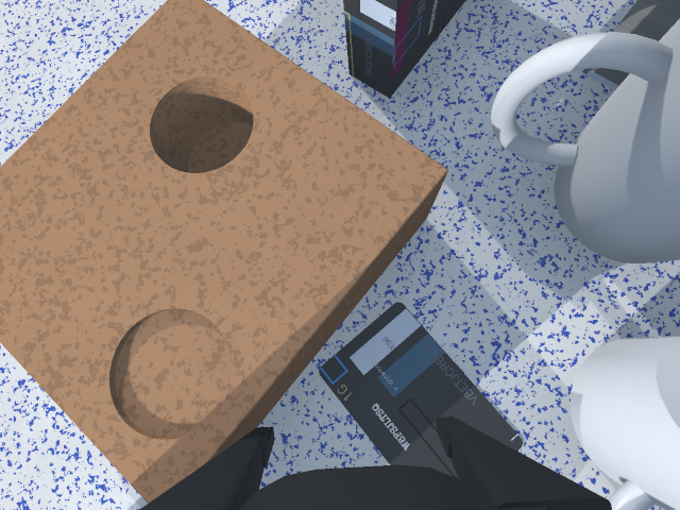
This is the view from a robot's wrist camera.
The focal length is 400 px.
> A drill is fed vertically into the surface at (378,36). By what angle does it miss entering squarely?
90°
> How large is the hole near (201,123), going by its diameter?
43 mm
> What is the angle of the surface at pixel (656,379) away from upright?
0°
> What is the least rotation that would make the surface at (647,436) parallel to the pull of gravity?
0°
